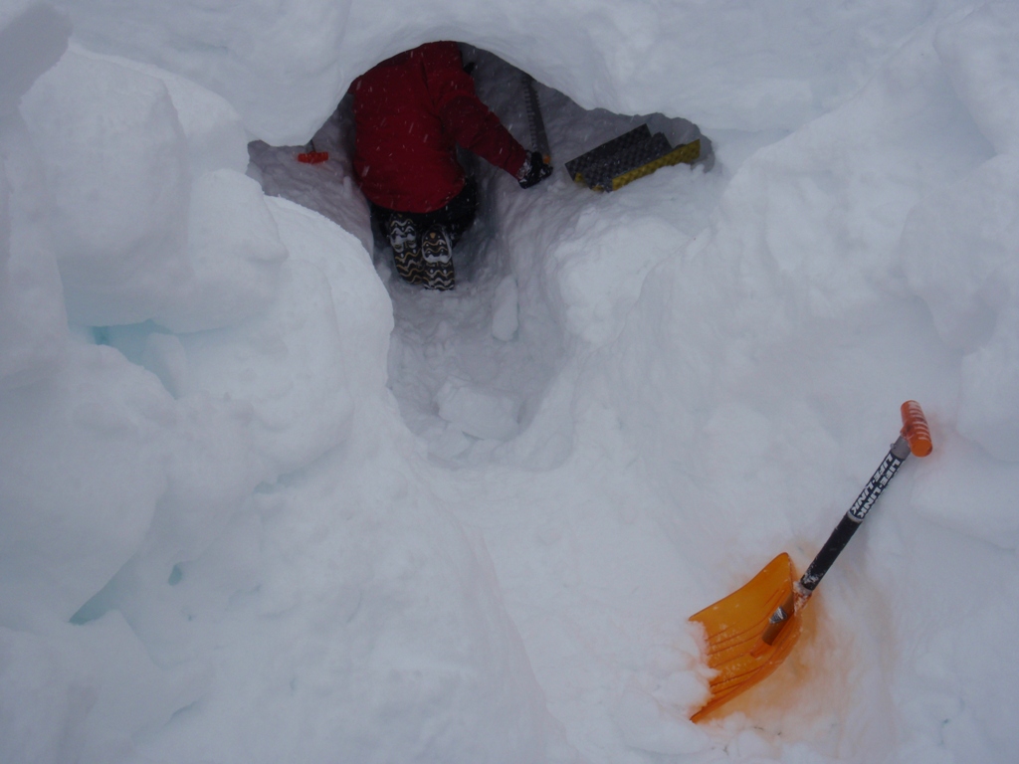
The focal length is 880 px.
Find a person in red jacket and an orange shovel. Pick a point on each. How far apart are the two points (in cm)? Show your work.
Person in red jacket: pixel (426, 156), depth ≈ 300.3 cm
Orange shovel: pixel (778, 590), depth ≈ 185.5 cm
Difference in the image plane ≈ 147.9 cm
Depth difference = 300.3 - 185.5 = 114.8 cm
Total distance = sqrt(difference in the image plane^2 + depth difference^2) = sqrt(147.9^2 + 114.8^2) = 187.2 cm
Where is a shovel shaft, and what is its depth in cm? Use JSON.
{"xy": [855, 515], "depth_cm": 171.0}
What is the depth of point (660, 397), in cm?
205.4
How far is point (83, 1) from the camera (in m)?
1.771
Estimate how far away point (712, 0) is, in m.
2.009
